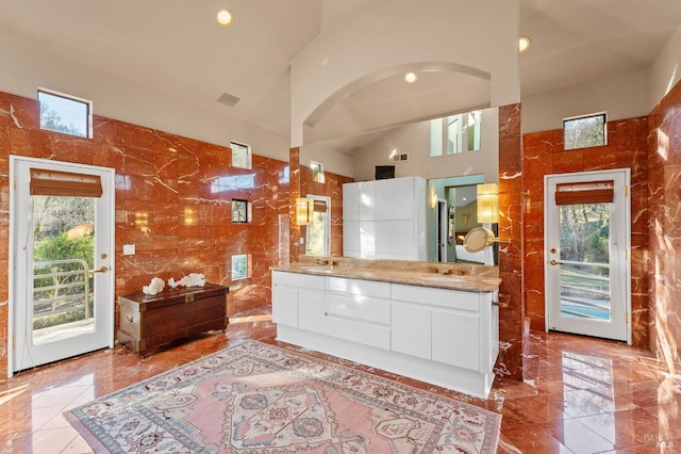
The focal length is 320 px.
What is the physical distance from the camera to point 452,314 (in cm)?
257

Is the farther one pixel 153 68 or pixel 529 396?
pixel 153 68

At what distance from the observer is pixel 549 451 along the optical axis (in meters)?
1.89

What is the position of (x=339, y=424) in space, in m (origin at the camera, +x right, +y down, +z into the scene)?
(0.00, 1.34, 2.16)

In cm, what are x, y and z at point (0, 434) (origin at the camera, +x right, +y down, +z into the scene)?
(-220, 134, 206)

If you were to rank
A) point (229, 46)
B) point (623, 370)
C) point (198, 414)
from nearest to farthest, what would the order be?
point (198, 414) < point (623, 370) < point (229, 46)

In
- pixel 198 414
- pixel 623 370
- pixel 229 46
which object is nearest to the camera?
pixel 198 414

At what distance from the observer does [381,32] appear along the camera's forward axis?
11.2 ft

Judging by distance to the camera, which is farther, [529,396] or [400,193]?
[400,193]

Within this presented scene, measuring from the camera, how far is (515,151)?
276 cm

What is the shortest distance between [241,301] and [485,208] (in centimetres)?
375

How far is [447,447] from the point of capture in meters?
1.94

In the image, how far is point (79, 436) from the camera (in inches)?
80.4

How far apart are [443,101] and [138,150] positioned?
11.6ft

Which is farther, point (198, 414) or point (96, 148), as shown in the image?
point (96, 148)

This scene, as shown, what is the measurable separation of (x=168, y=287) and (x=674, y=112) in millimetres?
5487

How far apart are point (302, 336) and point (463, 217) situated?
2164 mm

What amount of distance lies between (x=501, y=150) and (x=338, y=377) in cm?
249

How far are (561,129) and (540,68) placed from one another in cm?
83

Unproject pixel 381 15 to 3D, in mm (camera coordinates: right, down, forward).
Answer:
(438, -2258, 3404)

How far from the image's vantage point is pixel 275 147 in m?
5.29

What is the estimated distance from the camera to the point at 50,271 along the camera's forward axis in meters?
3.13

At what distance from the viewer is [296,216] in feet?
13.5
